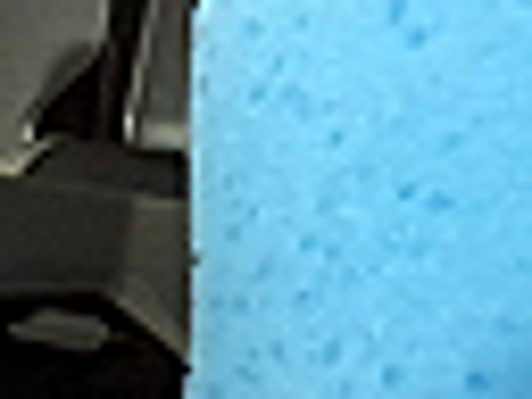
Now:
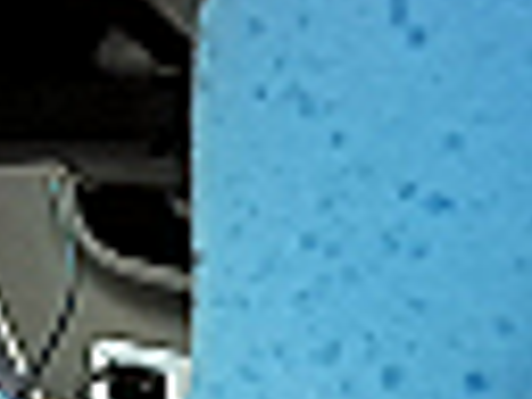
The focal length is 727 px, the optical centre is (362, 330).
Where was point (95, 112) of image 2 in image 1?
[50, 390]
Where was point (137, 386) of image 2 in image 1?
out of view
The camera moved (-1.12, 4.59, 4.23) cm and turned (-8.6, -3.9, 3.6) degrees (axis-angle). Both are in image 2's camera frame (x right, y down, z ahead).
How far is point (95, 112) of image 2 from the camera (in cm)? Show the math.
Match in image 1: (50, 390)
Lens distortion: small
Corrected for the turn = (50, 390) rotated by (8.6, 3.9, -3.6) degrees = (109, 298)
Disparity in y = 298 - 112 = 186 px
Pixels from centre = 298 - 330 = -32 px
Depth = (focal length * move down - pixels from centre * move ahead) / disparity = (727 * 4.59 - (-32) * 4.23) / 186 = (3336.93 - (-135.36)) / 186 = 3472.29 / 186 = 18.7 cm
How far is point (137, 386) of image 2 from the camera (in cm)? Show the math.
Match in image 1: out of view, so can't triangulate
Estimated depth ~ 42.6 cm
